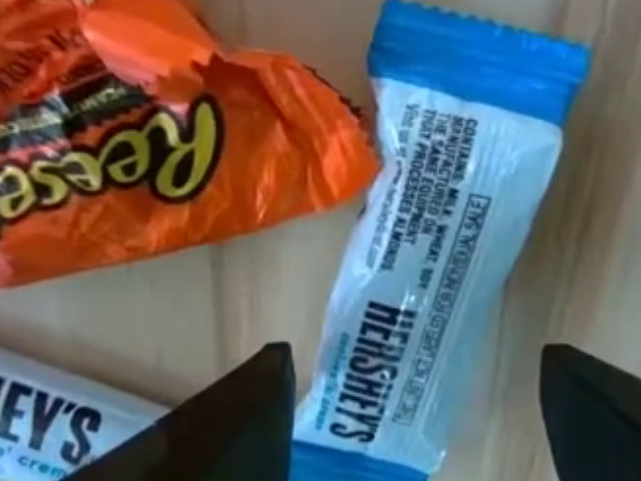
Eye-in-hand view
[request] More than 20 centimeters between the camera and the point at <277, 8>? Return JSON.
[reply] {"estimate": false}
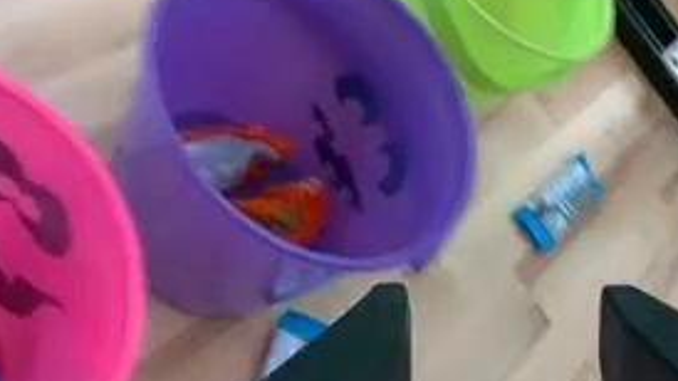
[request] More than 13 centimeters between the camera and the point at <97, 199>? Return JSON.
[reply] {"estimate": true}
